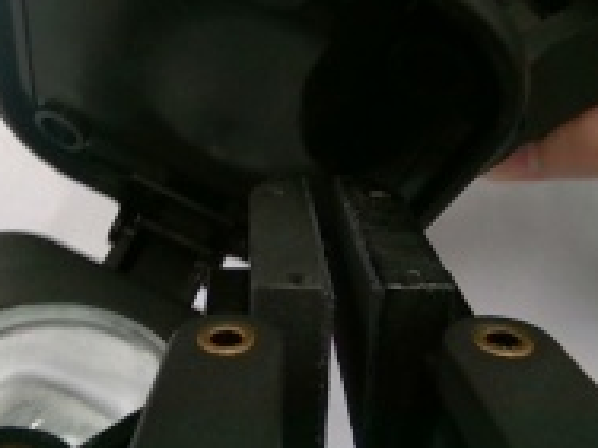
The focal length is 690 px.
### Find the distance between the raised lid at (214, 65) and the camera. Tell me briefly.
Estimated at 11 centimeters.

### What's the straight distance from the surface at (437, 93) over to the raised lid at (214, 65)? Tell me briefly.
Close to 4 centimeters.

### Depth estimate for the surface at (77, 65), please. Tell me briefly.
Approximately 11 centimeters.

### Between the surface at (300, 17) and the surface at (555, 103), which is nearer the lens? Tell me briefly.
That's the surface at (300, 17).

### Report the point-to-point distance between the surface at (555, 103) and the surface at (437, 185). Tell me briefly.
I get 5 centimeters.

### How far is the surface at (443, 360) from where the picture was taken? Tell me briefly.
Around 8 centimeters.

